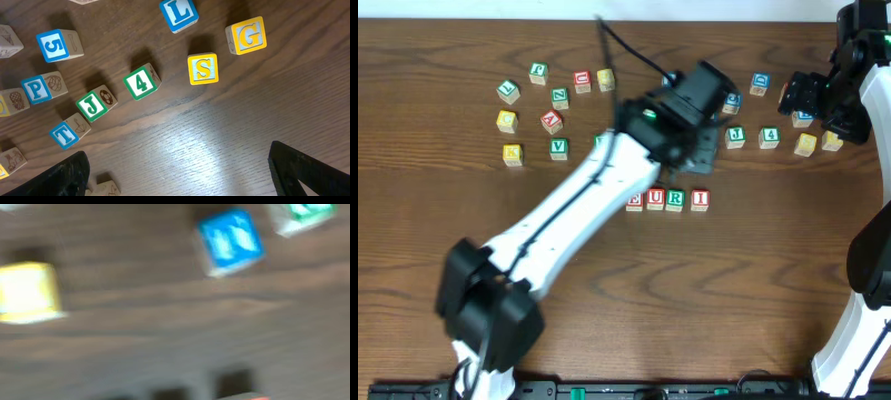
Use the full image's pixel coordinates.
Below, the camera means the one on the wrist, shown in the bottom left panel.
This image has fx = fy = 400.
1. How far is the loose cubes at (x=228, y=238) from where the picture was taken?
About 24.6 centimeters.
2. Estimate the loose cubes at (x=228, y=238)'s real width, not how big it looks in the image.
I'd put it at 3.6 centimeters.
